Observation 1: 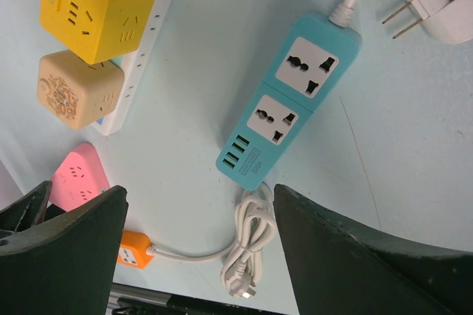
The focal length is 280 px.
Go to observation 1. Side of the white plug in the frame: right.
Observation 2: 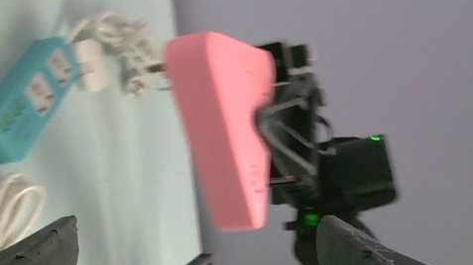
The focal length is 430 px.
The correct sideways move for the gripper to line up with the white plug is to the left.
